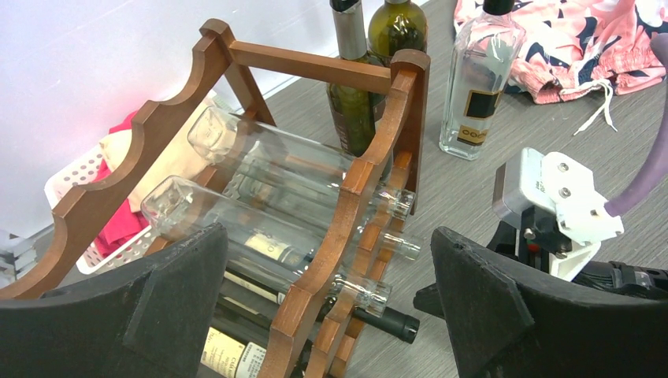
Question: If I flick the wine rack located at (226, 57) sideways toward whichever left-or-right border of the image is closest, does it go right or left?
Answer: Left.

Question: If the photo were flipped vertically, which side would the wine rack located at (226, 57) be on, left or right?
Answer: Left.

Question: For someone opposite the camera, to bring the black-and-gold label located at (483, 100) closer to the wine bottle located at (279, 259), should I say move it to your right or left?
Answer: Right.

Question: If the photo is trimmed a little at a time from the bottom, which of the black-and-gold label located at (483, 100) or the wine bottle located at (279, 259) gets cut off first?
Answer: The wine bottle.

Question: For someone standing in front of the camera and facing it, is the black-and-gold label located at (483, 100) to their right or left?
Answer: Left.

